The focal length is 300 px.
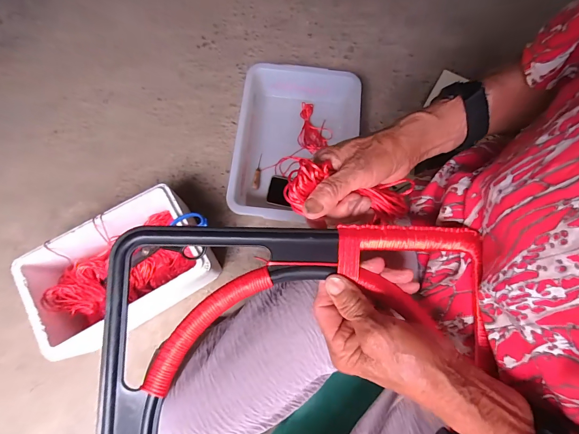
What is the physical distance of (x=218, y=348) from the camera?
26.1cm

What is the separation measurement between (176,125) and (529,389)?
0.909 meters

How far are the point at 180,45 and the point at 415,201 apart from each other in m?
0.948

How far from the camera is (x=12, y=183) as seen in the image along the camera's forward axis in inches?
31.87

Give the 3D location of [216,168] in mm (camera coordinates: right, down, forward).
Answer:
(-200, -134, 826)

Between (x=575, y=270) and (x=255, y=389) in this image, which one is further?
(x=255, y=389)

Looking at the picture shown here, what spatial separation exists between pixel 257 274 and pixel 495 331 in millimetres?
205

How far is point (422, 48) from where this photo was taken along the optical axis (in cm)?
92.5

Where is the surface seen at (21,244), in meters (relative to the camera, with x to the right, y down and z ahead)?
(-0.679, 0.071, 0.764)

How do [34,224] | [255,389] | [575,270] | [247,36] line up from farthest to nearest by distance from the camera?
[247,36] > [34,224] > [255,389] > [575,270]

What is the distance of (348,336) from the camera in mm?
242

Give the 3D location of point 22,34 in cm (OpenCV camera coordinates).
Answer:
(-85.6, -58.6, 96.8)

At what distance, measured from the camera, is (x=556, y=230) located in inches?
6.70

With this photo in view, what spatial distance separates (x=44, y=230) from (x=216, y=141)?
499 millimetres

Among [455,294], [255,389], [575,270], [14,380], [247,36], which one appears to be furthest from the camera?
[247,36]

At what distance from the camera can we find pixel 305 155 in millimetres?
837

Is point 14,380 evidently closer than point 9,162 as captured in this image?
Yes

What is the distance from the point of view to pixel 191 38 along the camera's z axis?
3.177 feet

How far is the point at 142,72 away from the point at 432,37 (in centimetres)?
90.4

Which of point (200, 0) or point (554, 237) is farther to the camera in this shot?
point (200, 0)

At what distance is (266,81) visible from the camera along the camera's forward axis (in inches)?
32.73

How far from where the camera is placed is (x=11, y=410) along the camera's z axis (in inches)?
25.21

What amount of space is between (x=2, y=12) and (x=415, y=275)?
4.768 feet
